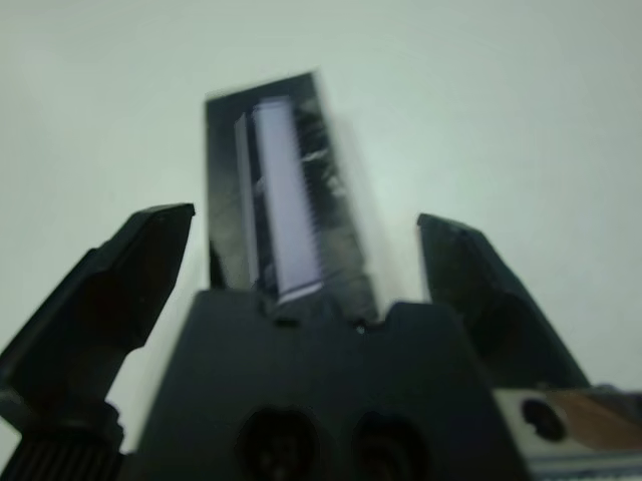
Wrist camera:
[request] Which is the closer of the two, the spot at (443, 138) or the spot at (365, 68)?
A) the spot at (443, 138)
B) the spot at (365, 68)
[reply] A
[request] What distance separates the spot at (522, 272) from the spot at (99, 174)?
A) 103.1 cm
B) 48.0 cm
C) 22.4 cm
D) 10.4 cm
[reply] C
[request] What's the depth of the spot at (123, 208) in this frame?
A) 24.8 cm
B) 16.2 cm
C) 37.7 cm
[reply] B
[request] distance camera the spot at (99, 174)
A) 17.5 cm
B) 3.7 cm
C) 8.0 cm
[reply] A
